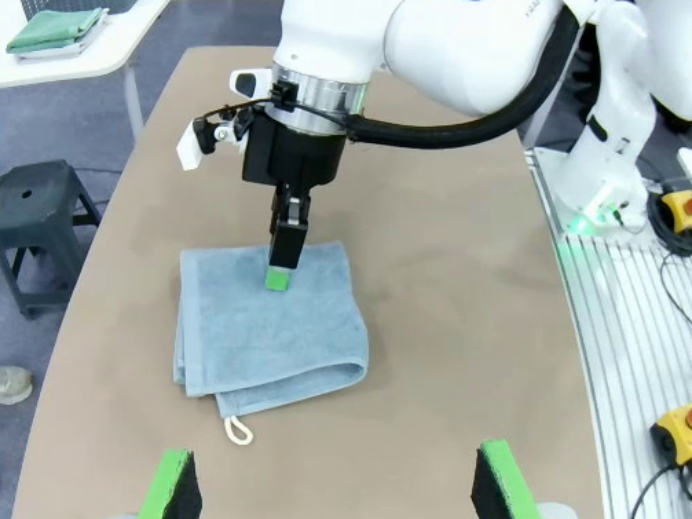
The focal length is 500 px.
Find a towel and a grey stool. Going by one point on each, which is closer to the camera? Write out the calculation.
Towel: pixel (259, 347), depth ≈ 50.2 cm
Grey stool: pixel (29, 215), depth ≈ 119.1 cm
Comparison: 50.2 < 119.1
Answer: towel
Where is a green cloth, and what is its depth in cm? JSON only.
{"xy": [51, 29], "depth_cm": 79.4}
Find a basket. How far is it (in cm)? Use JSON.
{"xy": [57, 2], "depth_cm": 87.6}
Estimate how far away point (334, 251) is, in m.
0.571
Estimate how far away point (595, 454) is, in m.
0.479
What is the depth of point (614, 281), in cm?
80.1
